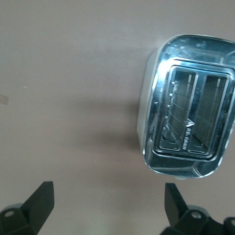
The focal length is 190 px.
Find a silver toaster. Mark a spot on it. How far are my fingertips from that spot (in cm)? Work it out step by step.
Where the fingertips would meet: pixel (111, 187), depth ≈ 16.4 cm
Silver toaster: pixel (193, 105), depth ≈ 32.2 cm
Forward = object depth - fingertip depth = 32.2 - 16.4 = 15.8 cm
Right of the fingertips ≈ 13.0 cm
Down from the fingertips ≈ -8.2 cm
Straight-line distance = √(forward² + right² + down²) = √(15.8² + 13.0² + (-8.2)²) = 22.0 cm
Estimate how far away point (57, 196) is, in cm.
57.7
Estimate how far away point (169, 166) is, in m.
0.347
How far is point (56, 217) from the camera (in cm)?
59.5
